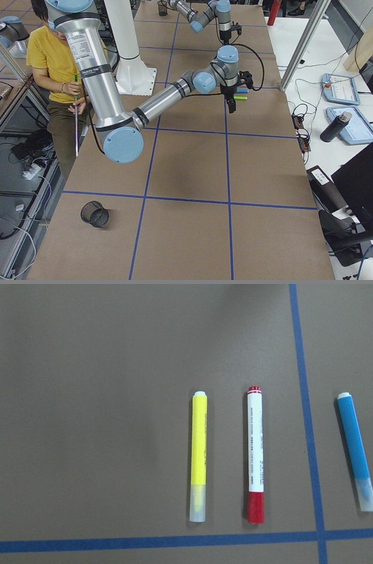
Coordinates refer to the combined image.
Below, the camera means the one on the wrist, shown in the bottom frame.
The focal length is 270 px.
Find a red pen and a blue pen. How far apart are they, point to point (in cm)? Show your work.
Red pen: at (256, 454), depth ≈ 28.3 cm
Blue pen: at (355, 450), depth ≈ 30.4 cm
Difference in the image plane ≈ 11.7 cm
Depth difference = 30.4 - 28.3 = 2.1 cm
Total distance = √(difference in the image plane² + depth difference²) = √(11.7² + 2.1²) = 11.9 cm
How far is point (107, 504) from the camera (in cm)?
26.8
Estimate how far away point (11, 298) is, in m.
0.297
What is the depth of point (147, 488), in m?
0.276
